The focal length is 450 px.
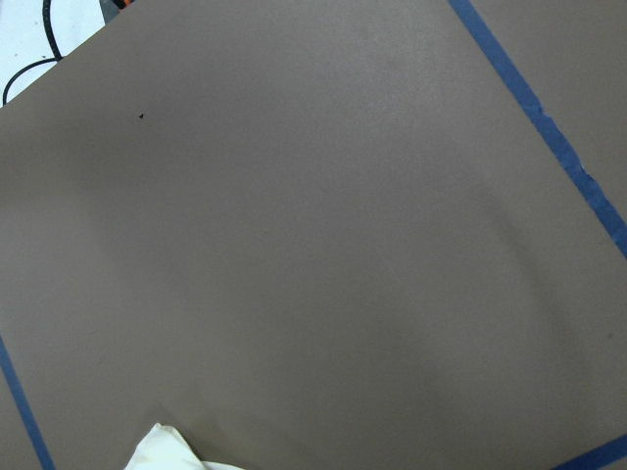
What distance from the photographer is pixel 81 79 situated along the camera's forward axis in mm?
340

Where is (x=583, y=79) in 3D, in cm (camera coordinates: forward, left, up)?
(25.5, -15.2, 8.7)

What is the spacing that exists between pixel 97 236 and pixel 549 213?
0.978 ft

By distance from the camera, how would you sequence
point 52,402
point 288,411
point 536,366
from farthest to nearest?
1. point 52,402
2. point 288,411
3. point 536,366

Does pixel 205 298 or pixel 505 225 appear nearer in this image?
pixel 505 225

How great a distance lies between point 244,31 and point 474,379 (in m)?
0.267

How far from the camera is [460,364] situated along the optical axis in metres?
0.261

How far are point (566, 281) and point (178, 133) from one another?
0.262m

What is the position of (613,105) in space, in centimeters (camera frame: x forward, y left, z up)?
(25.1, -16.6, 7.1)

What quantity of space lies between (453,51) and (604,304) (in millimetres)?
169

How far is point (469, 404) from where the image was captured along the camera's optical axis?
259mm

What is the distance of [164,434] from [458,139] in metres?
0.268

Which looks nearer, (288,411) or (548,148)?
(548,148)

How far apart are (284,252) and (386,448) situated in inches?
5.25

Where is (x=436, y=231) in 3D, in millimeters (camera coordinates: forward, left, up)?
(270, -72, 1)

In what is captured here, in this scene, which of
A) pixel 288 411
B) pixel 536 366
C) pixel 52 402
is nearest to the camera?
pixel 536 366

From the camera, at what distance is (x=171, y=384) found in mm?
305

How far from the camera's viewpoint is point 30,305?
337 mm

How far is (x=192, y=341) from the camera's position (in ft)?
0.996

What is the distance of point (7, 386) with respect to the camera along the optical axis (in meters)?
0.337

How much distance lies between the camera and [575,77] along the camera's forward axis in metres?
0.256

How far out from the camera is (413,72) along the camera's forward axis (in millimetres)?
279

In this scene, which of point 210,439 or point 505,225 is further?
point 210,439
